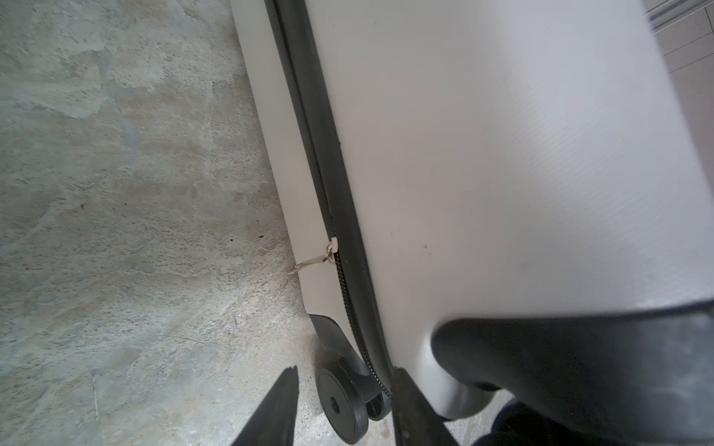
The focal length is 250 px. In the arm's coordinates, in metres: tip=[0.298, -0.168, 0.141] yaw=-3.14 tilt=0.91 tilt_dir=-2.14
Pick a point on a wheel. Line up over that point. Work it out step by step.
Wheel: at (343, 406)
Going straight down, the gripper lands at: (246, 343)
Gap right in the image ~ 0.059 m
Gap up in the image ~ -0.040 m
Image right, in the arm's axes = (cos(yaw), sin(yaw)) = (cos(-3.14), sin(-3.14)) = (-1.000, -0.002)
Image up, in the arm's axes = (-sin(yaw), cos(yaw)) = (0.002, -1.000)
Move = gap right * image right + gap up * image up = 0.059 * (-1.000, -0.002) + (-0.040) * (0.002, -1.000) = (-0.059, 0.040) m
New position = tip + move = (0.298, -0.168) + (-0.059, 0.040) = (0.239, -0.128) m
Length of the move = sqrt((-0.059)**2 + 0.040**2) = 0.071 m
Lined up to begin with (within 0.02 m)? 0.071 >= 0.02, so no
